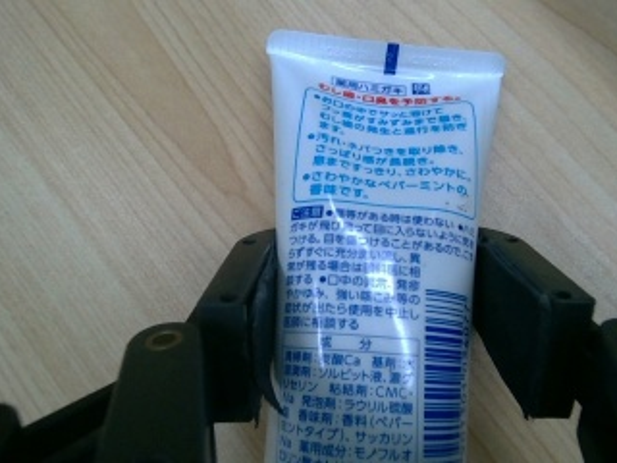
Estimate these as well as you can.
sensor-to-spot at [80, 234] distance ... 117 mm
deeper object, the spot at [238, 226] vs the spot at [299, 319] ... the spot at [238, 226]
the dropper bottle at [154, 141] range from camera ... dropper bottle not found
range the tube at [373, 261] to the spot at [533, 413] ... 38 mm
